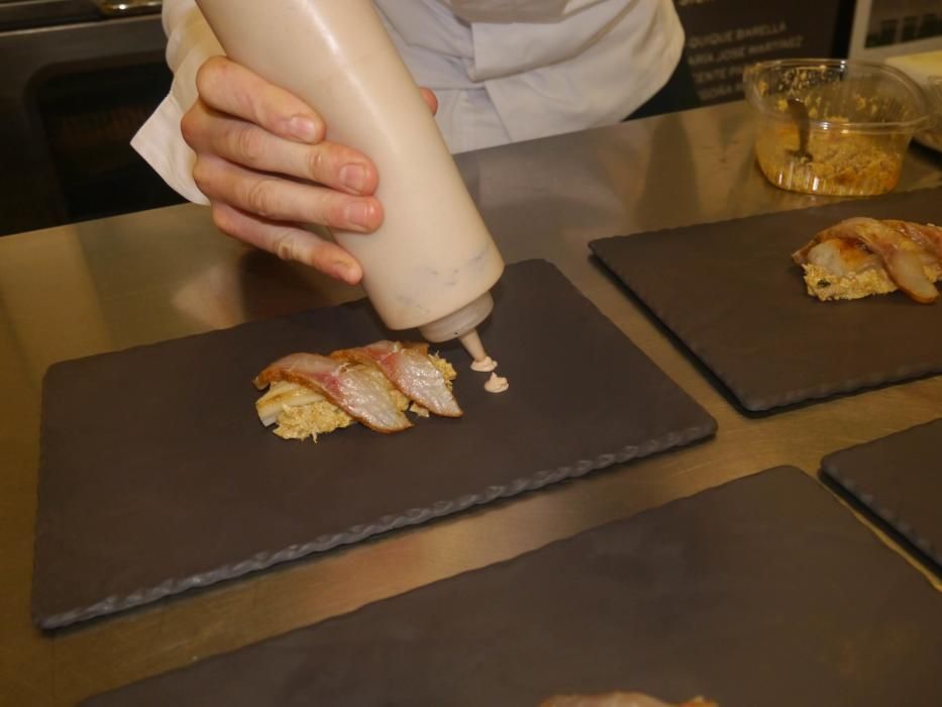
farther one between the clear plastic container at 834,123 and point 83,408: the clear plastic container at 834,123
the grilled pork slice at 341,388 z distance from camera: 68.9 cm
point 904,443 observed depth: 66.1 cm
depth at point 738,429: 68.9 cm
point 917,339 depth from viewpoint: 73.6 cm
